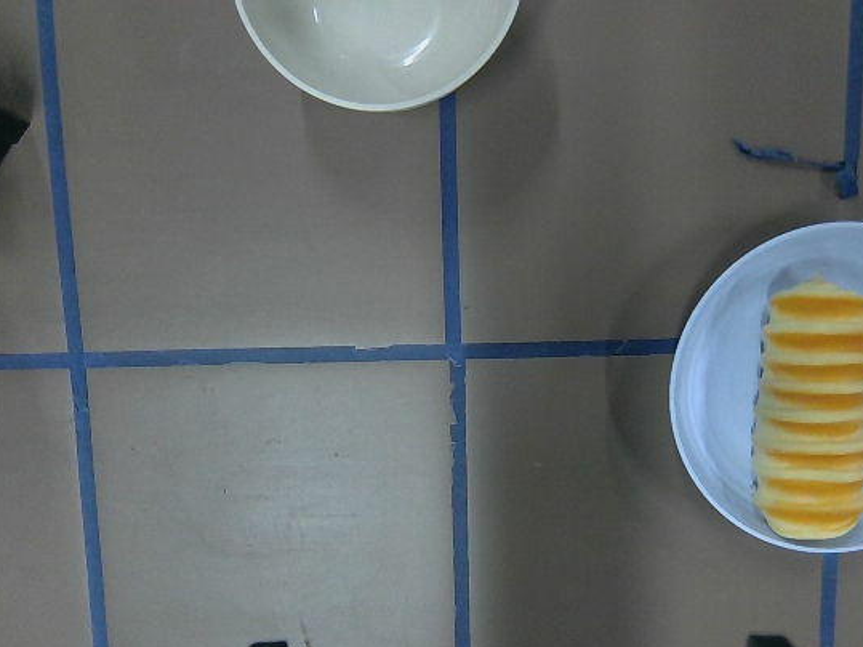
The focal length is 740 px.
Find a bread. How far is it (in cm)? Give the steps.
Location: (812, 412)
Edge pixels: (814, 279), (814, 538)
Apparent size = 538 - 279 = 259 px
Actual size: about 15.2 cm
Distance = focal length * actual size / apparent size = 740 * 15.2 / 259 = 43.4 cm
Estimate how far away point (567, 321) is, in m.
0.464
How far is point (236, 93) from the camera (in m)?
0.448
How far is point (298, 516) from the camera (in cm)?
48.3
